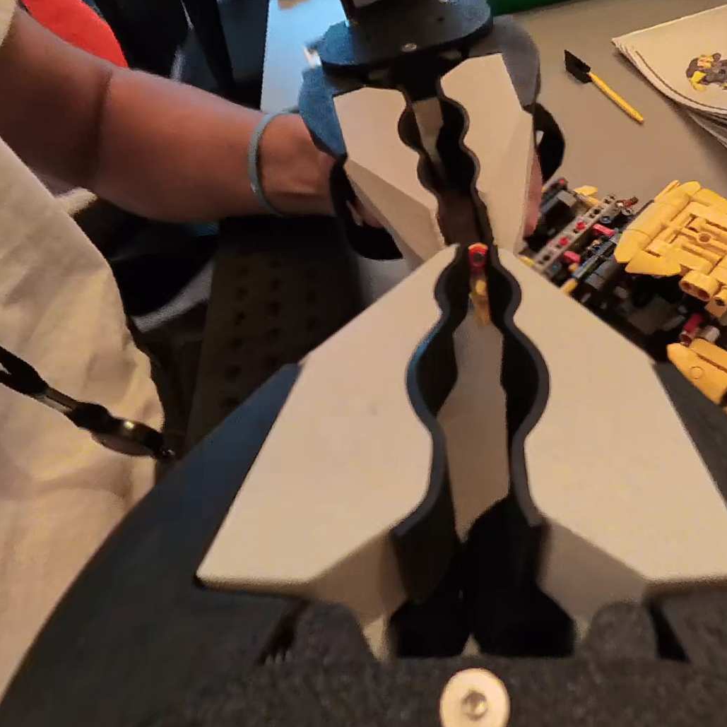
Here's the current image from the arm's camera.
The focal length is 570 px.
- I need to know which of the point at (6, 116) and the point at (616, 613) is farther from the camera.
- Probably the point at (6, 116).
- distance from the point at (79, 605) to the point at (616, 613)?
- It comes to 5.7 centimetres.
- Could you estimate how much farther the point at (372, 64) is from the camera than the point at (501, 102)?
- By about 3.4 centimetres.
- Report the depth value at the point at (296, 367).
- Maybe 10.0 centimetres.
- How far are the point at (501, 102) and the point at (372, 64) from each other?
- Looks like 6.0 centimetres.
